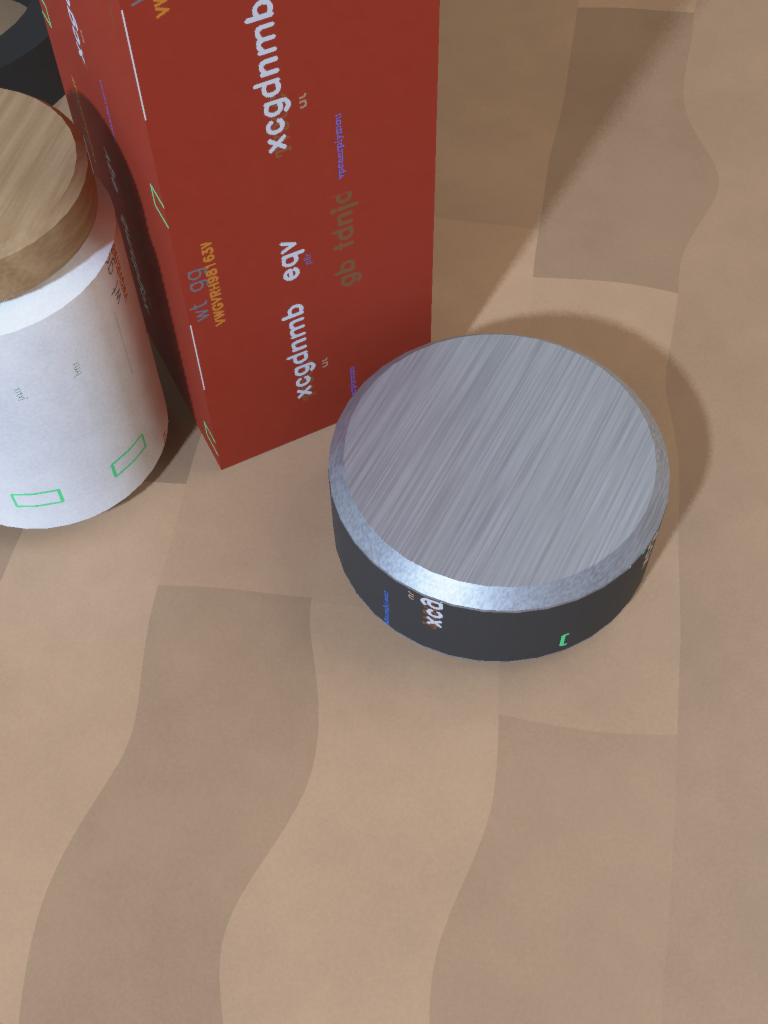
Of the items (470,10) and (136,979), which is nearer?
(136,979)

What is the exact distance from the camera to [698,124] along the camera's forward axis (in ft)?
1.373

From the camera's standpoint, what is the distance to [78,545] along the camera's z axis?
0.328 meters

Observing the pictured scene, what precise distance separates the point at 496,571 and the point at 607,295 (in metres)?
0.131

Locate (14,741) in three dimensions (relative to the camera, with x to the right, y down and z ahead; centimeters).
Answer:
(-9.0, 5.6, 29.7)

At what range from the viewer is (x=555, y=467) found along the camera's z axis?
0.297 m

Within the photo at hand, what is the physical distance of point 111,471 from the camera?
0.317 metres

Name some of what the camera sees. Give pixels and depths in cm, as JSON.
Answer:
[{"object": "can", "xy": [496, 495], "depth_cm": 29.3}]

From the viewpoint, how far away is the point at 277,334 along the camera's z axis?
0.307m

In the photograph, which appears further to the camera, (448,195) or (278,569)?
(448,195)

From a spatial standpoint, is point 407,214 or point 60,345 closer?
point 60,345

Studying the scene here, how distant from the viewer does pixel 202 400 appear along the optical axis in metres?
0.320

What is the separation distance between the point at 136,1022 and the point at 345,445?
5.50 inches

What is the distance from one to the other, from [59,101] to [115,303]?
0.182 meters

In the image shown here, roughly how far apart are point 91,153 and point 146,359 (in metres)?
0.061

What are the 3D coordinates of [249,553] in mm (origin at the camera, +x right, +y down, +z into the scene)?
(-36, 11, 326)

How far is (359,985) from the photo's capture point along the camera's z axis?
26.5 cm

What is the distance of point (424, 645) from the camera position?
0.304 metres
